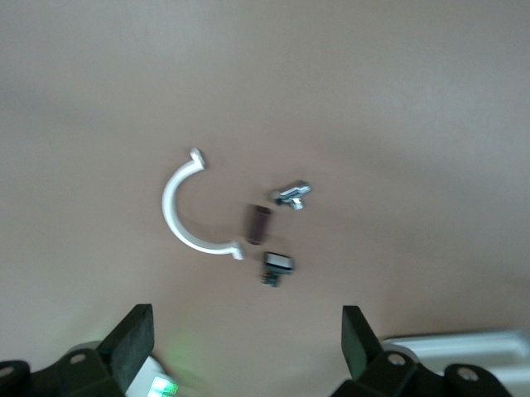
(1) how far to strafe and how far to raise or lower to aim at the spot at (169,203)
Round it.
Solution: Left: 15 cm and up: 3 cm.
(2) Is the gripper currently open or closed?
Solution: The gripper is open, with a wide gap between its two black fingers.
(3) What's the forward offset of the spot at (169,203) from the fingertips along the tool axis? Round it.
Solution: 36 cm.
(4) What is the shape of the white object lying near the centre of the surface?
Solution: A curved C shape
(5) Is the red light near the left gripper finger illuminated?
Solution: The illuminated light near the left gripper finger is green, not red.
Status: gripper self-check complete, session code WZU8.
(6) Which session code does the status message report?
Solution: WZU8
